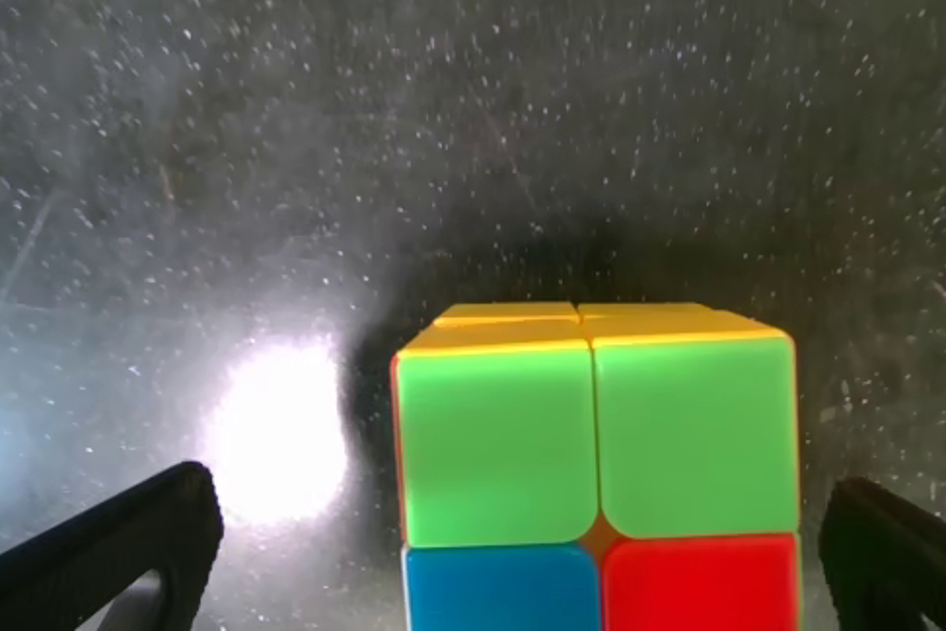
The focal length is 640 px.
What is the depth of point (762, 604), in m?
0.08
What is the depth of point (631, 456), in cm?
7.7
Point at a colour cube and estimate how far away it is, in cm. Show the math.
Pixel: (594, 419)
Opposite edges: (400, 466), (797, 466)
Span in pixels = 797 - 400 = 397 px
Physical span ≈ 4.8 cm
Distance = focal length × physical span / span in pixels = 640 × 4.8 / 397 = 7.7 cm
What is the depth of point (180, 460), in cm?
13.1
